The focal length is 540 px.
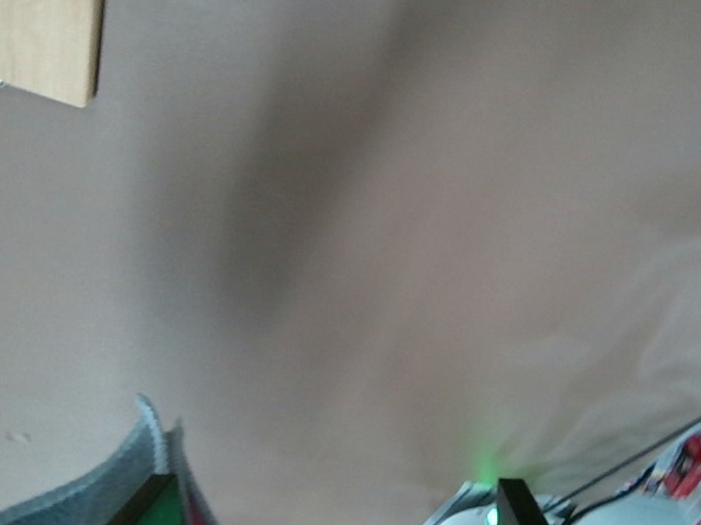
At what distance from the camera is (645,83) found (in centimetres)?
45.9

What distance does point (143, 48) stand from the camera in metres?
0.444

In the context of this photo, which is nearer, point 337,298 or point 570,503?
point 337,298

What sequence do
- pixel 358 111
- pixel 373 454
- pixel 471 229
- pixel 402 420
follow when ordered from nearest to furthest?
pixel 358 111 < pixel 471 229 < pixel 402 420 < pixel 373 454

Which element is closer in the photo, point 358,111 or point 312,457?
point 358,111

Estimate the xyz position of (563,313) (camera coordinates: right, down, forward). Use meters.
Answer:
(0.249, 0.060, 0.616)

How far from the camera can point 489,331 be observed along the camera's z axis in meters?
0.631

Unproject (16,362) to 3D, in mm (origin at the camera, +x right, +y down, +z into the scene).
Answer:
(-398, 120, 654)

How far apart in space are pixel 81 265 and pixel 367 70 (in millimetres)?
354

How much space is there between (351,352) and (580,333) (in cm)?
27.8

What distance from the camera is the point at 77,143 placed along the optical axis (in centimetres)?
49.0

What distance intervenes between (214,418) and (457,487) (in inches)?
15.79

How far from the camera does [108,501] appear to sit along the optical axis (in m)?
0.199

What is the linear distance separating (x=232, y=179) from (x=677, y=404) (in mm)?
666

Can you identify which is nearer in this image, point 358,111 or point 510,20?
point 510,20

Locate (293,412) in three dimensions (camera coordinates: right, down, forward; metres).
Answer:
(-0.075, 0.201, 0.716)

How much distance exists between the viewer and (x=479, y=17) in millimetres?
430

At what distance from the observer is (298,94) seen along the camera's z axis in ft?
1.530

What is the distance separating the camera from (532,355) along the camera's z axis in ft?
2.157

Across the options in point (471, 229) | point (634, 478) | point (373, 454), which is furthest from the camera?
point (634, 478)

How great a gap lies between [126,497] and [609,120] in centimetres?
47.4

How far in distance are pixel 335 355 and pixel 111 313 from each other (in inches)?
10.15

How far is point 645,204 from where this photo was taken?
0.531 metres
